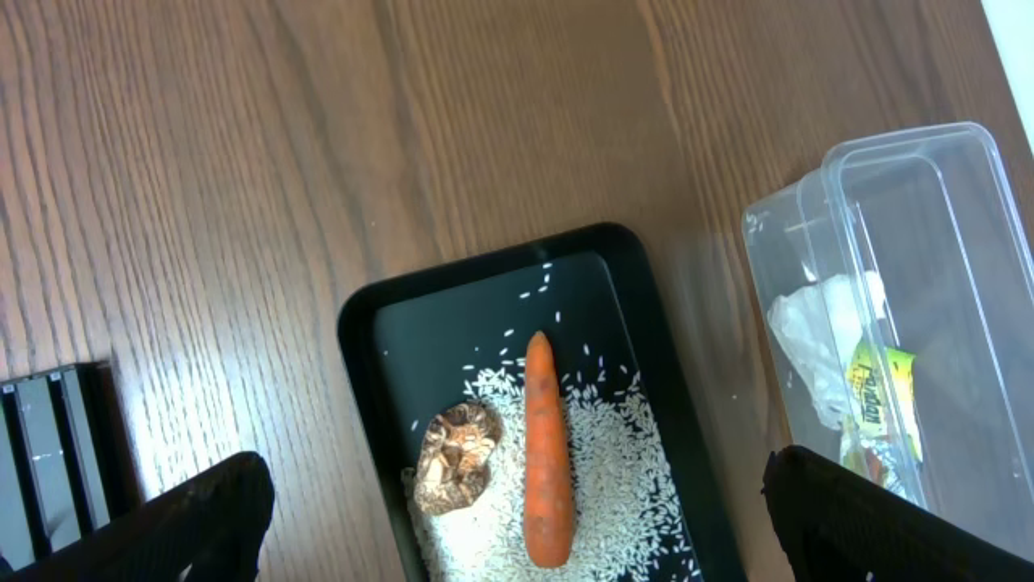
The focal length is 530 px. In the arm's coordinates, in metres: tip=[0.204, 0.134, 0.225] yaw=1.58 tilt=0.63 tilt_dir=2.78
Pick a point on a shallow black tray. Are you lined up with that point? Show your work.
Shallow black tray: pixel (422, 324)
Spot straight below the gripper: (420, 394)
Error right in the picture: about -0.001 m
Error up in the picture: about 0.043 m
Picture right, in the arm's axes = (cos(yaw), sin(yaw)) = (cos(1.58), sin(1.58)) = (-0.009, 1.000)
Picture up, in the arm's axes = (-sin(yaw), cos(yaw)) = (-1.000, -0.009)
Move = error right * picture right + error up * picture up = -0.001 * (-0.009, 1.000) + 0.043 * (-1.000, -0.009) = (-0.043, -0.001) m
New position = tip + move = (0.204, 0.134) + (-0.043, -0.001) = (0.161, 0.133) m
Length of the move = sqrt((-0.043)^2 + (-0.001)^2) = 0.043 m
Lined up (within 0.02 m)? 0.043 >= 0.02, so no
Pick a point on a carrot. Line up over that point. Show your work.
Carrot: pixel (546, 463)
Spot straight below the gripper: (420, 394)
Error right in the picture: about 0.073 m
Error up in the picture: about -0.040 m
Picture right, in the arm's axes = (cos(yaw), sin(yaw)) = (cos(1.58), sin(1.58)) = (-0.009, 1.000)
Picture up, in the arm's axes = (-sin(yaw), cos(yaw)) = (-1.000, -0.009)
Move = error right * picture right + error up * picture up = 0.073 * (-0.009, 1.000) + (-0.040) * (-1.000, -0.009) = (0.039, 0.073) m
New position = tip + move = (0.204, 0.134) + (0.039, 0.073) = (0.243, 0.207) m
Length of the move = sqrt(0.039^2 + 0.073^2) = 0.083 m
Lined up before the move (within 0.02 m)? 0.083 >= 0.02, so no
